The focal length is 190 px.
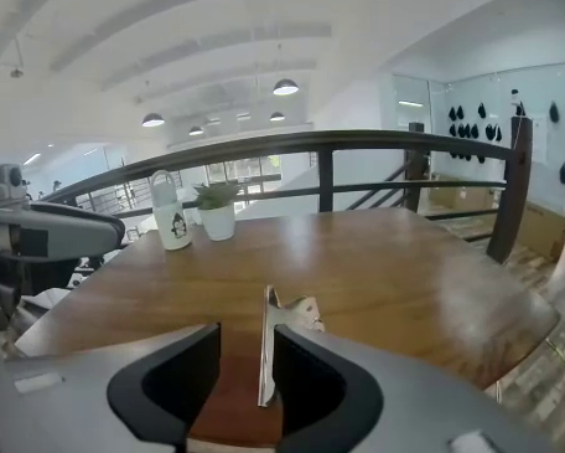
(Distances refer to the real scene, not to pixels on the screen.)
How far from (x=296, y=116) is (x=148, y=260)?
648.9 cm

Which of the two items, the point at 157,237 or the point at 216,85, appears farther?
the point at 216,85

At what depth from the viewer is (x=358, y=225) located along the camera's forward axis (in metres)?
0.54

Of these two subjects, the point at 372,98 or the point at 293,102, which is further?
the point at 293,102

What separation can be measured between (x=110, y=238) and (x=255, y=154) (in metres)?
0.67

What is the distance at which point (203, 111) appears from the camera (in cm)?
497.9

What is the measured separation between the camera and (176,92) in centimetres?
398.6

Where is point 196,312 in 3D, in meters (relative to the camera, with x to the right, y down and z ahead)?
(-0.130, 0.134, 0.254)

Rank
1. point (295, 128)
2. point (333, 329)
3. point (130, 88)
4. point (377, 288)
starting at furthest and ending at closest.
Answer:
point (295, 128) > point (130, 88) > point (377, 288) > point (333, 329)

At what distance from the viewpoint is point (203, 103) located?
475.8 centimetres

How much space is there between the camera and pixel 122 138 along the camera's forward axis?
3.85 meters

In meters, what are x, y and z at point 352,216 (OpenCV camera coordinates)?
(0.227, -0.033, 0.607)

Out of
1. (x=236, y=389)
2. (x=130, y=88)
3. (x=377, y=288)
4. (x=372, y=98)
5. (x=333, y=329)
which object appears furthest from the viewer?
(x=130, y=88)

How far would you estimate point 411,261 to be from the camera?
1.141 ft

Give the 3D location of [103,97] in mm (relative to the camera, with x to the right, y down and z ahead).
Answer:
(-4311, -3419, 2881)

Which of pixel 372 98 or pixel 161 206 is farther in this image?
pixel 372 98

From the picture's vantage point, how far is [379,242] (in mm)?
432

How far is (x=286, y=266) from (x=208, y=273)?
160 millimetres

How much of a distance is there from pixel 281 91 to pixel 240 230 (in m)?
3.77

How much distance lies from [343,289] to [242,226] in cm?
39.3

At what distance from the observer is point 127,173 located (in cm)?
65.6

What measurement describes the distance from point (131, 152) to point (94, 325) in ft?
21.32

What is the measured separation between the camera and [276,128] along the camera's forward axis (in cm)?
588.7
